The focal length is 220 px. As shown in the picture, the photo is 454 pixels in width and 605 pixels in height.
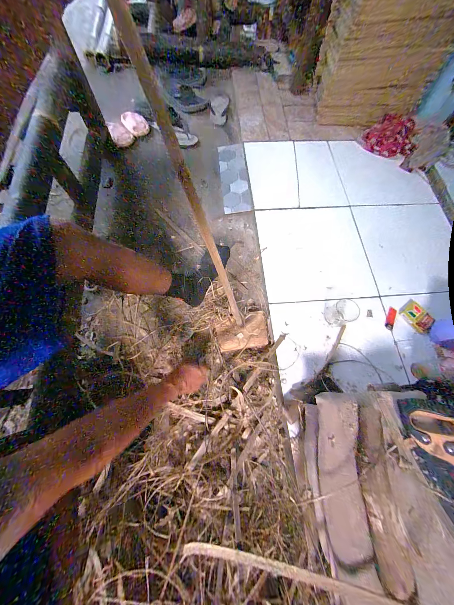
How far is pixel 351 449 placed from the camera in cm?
45.8

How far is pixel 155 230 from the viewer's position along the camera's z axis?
860 mm

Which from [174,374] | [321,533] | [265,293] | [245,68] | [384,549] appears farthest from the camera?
[245,68]

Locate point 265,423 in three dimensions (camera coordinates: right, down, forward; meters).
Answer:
(0.116, 0.363, 0.655)

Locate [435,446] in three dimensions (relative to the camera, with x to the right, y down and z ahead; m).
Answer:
(0.438, 0.302, 0.458)

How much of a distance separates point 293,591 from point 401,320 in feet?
2.45

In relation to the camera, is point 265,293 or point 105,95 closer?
point 265,293

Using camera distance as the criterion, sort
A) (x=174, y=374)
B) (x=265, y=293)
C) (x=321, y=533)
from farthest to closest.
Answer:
(x=265, y=293) > (x=174, y=374) > (x=321, y=533)

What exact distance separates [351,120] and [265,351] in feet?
3.60

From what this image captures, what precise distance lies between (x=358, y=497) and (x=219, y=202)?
0.97m

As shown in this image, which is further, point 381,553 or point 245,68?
point 245,68

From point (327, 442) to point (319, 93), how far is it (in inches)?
53.84

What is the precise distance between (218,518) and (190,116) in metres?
1.56

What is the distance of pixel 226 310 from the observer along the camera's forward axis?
0.73 metres

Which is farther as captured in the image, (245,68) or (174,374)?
(245,68)

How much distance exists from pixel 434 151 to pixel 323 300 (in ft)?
2.85

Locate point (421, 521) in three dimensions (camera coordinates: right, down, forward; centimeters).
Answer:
(36.1, 40.6, 40.4)

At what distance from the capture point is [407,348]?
2.268 feet

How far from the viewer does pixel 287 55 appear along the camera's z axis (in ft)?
3.34

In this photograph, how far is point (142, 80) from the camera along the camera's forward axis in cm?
110.6

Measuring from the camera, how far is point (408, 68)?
0.83 m

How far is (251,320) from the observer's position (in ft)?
2.33

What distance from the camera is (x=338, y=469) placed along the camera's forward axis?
455 mm
